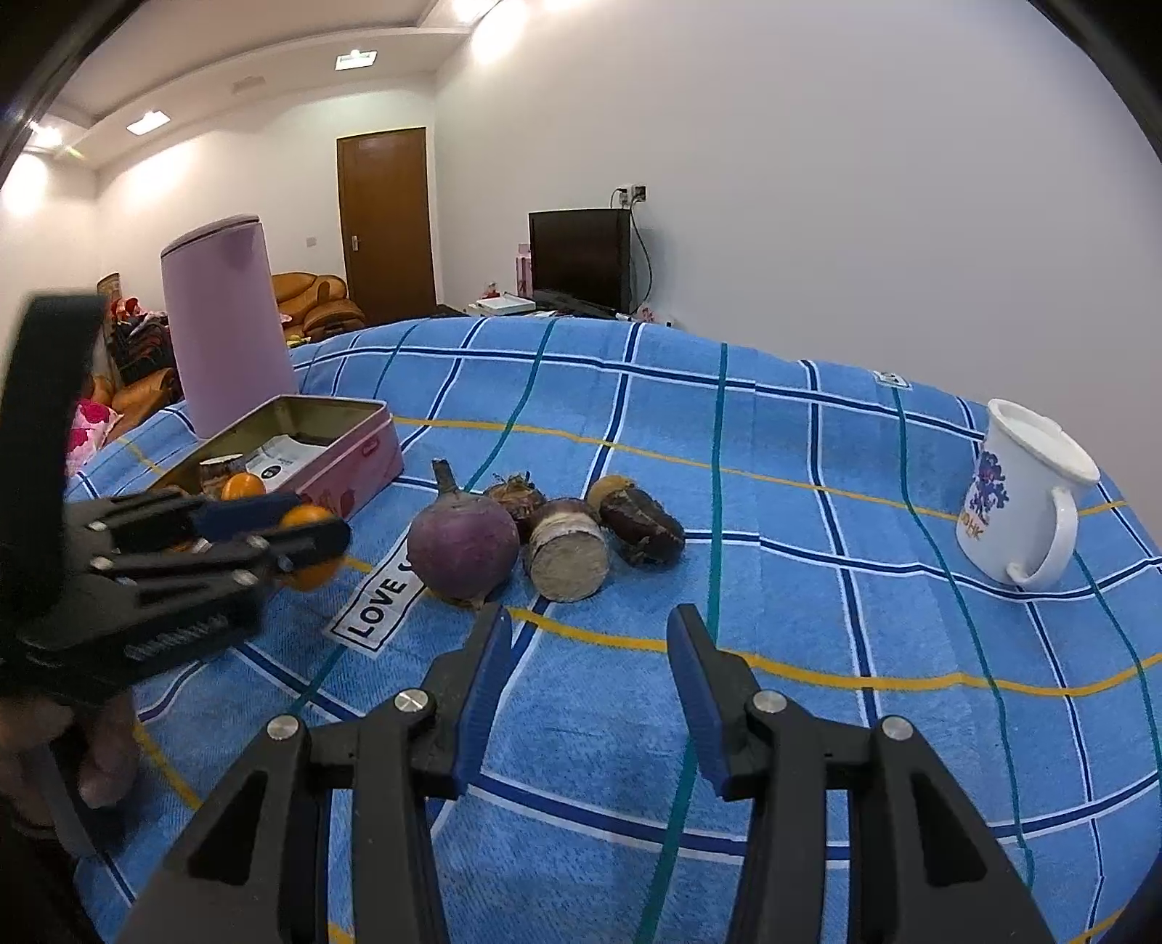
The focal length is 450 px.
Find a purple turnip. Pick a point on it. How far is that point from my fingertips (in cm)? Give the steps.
Where the fingertips would meet: pixel (590, 623), depth ≈ 12.9 cm
Purple turnip: pixel (462, 542), depth ≈ 18.2 cm
Ahead = object depth - fingertip depth = 18.2 - 12.9 = 5.3 cm
Right of the fingertips ≈ -5.3 cm
Down from the fingertips ≈ -1.9 cm
Straight-line distance = sqrt(ahead^2 + right^2 + down^2) = sqrt(5.3^2 + (-5.3)^2 + (-1.9)^2) = 7.7 cm
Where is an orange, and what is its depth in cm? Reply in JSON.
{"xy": [240, 486], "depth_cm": 22.4}
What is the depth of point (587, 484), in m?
0.276
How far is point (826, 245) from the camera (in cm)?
98.5
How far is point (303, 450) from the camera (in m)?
0.318
